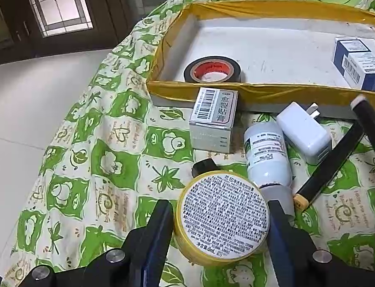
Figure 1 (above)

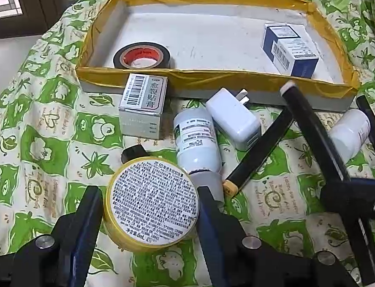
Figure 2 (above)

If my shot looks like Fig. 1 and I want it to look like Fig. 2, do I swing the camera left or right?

Right.

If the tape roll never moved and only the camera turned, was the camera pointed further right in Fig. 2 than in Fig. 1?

Yes.

